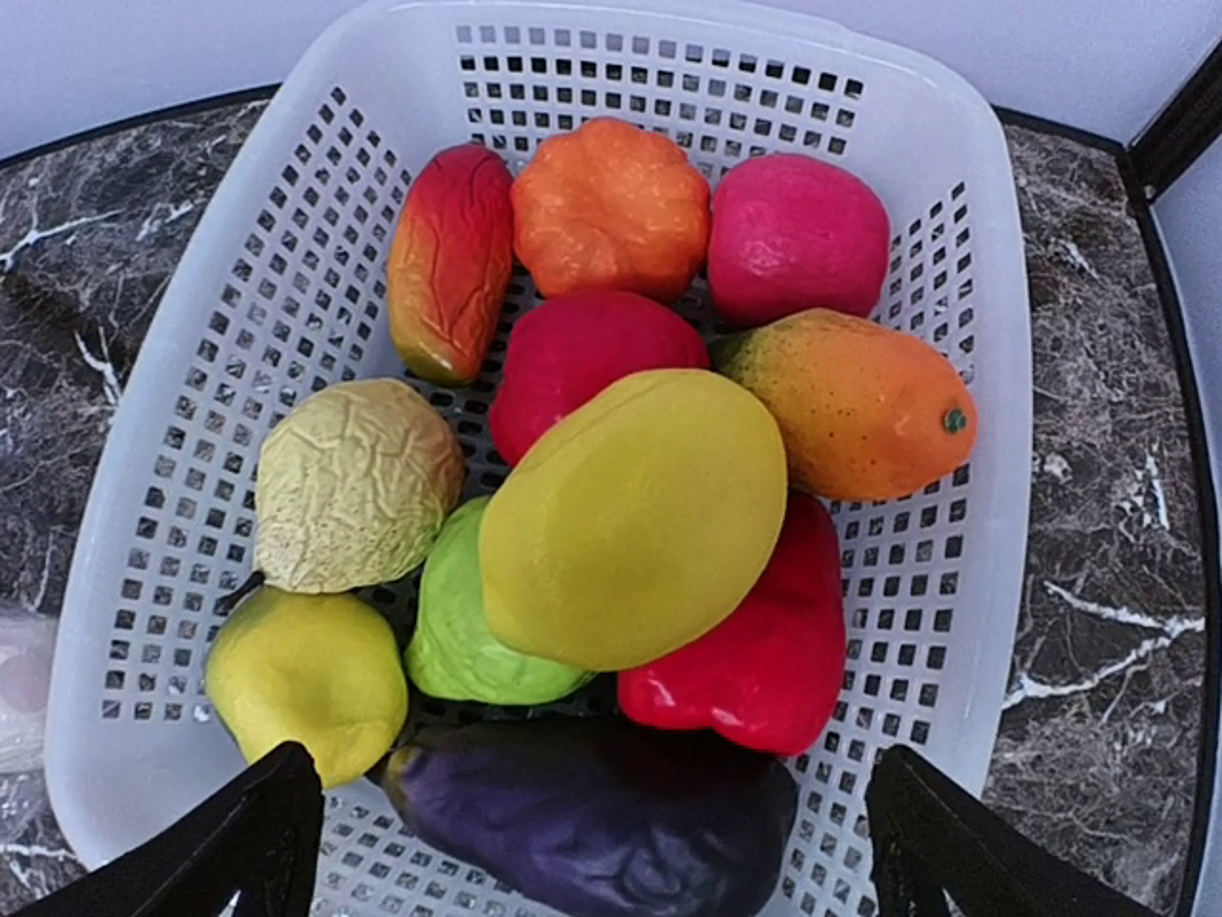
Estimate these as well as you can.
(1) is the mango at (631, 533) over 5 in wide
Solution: nope
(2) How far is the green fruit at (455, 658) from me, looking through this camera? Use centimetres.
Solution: 19.4 cm from the camera.
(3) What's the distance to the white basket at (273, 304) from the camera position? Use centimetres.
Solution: Maybe 21.3 cm.
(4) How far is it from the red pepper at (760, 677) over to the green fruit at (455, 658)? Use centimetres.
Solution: ~9.2 cm
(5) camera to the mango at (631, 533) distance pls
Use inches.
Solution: The camera is 5.2 in from the mango at (631, 533).
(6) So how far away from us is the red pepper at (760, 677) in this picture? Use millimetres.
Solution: The depth is 171 mm.
